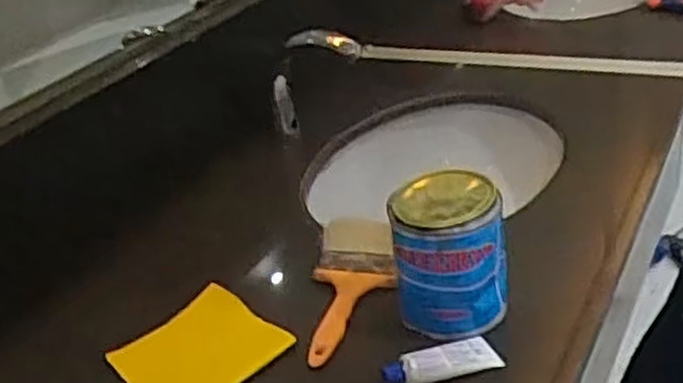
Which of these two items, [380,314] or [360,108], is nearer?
[380,314]

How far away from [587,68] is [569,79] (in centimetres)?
4.2

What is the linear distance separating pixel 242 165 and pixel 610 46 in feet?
2.580

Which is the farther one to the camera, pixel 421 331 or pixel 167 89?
pixel 167 89

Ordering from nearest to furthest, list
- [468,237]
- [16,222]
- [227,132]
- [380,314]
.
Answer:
[468,237] → [380,314] → [16,222] → [227,132]

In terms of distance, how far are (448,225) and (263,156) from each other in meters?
0.653

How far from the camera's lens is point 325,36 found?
1074 mm

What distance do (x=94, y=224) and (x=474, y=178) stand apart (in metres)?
0.729

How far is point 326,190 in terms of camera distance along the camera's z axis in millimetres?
1252

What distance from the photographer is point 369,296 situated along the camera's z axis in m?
0.829

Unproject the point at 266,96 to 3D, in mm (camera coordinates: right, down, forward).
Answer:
(-123, -156, 1291)

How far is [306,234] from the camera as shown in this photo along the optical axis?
138.3 centimetres

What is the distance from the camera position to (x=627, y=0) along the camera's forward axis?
183.2cm

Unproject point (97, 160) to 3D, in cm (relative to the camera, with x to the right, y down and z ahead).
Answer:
(-38.3, -4.9, 123.3)

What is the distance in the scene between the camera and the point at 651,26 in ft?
5.030

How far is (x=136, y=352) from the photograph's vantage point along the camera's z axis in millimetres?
786

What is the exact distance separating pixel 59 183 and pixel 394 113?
532 mm

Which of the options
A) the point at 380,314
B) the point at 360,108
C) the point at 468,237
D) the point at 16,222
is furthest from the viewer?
the point at 360,108

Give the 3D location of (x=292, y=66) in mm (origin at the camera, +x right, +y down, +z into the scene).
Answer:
(-85, -219, 1376)

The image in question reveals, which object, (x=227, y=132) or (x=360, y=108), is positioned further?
(x=360, y=108)

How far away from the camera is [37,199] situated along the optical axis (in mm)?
1190

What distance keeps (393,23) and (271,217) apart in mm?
433

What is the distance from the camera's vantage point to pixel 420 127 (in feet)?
4.097
